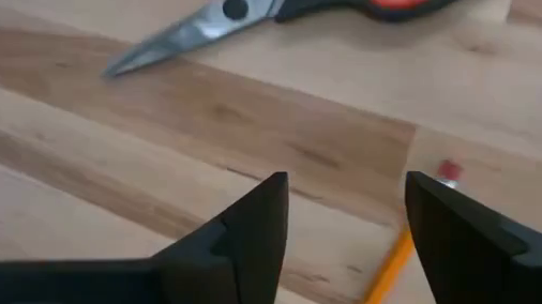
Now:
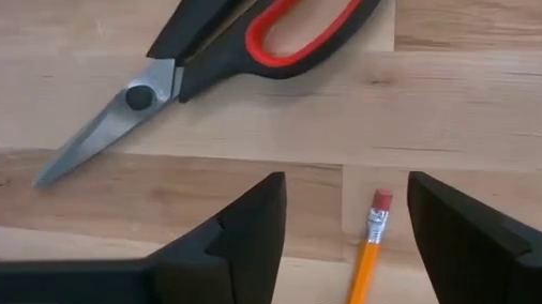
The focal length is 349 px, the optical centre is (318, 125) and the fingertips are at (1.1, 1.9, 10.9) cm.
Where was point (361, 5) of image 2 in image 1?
out of view
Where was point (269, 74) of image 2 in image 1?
[374, 14]
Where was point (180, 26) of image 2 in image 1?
out of view
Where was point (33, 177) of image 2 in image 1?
[104, 66]
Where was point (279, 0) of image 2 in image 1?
out of view
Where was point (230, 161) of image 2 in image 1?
[300, 93]
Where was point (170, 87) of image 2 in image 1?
[270, 4]
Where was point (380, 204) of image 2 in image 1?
[448, 174]
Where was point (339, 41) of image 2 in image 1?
out of view
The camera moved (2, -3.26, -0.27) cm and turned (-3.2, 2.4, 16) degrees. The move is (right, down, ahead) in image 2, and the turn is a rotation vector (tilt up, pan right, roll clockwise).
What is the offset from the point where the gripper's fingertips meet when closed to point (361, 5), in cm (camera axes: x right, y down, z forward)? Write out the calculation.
In image 1: out of view, so can't triangulate
Estimated depth ≈ 11.6 cm
Right of the camera = (x − centre x) × depth / focal length = (361 − 318) × 11.6 / 349 = 1.4 cm
Down from the camera = (y − centre y) × depth / focal length = (5 − 125) × 11.6 / 349 = -4.0 cm
From the fingertips = (right, down, depth) − fingertips = (1.4, -4.0, 11.6) − (1.1, 1.9, 10.9) = (0.3, -5.9, 0.7) cm
Is that point where the fingertips would close? no
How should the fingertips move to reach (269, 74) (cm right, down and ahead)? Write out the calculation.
In image 1: (374, 14)
Lens distortion: small
Without the rotation = (374, 14) rotated by (3.2, -2.4, -16) degrees = (324, -17)
Parallax in y = -17 − 74 = -91 px
Pixels from centre = -17 − 125 = -142 px
Depth = (focal length × move down − pixels from centre × move ahead) / parallax = (349 × (-3.26) − (-142) × (-0.27)) / (-91) = (-1137.74 − 38.34) / (-91) = -1176.08 / (-91) = 12.9 cm
Right of the camera = (x − centre x) × depth / focal length = (269 − 318) × 12.9 / 349 = -1.8 cm
Down from the camera = (y − centre y) × depth / focal length = (74 − 125) × 12.9 / 349 = -1.9 cm
From the fingertips = (right, down, depth) − fingertips = (-1.8, -1.9, 12.9) − (1.1, 1.9, 10.9) = (-2.9, -3.8, 2.0) cm
Is that point where the fingertips would close? no
